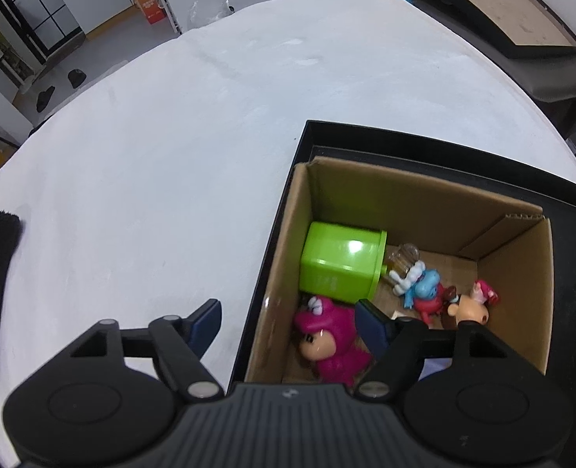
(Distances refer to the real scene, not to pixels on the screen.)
(1) Tell me how far it is between the spot at (x=134, y=26) and the spot at (x=368, y=389).
Solution: 2.369 meters
(2) Of the two, the spot at (x=82, y=161) and the spot at (x=335, y=235), which is closest to the camera?
Solution: the spot at (x=335, y=235)
(3) How much distance separates the camera from the spot at (x=231, y=12)?
Solution: 1.016 meters
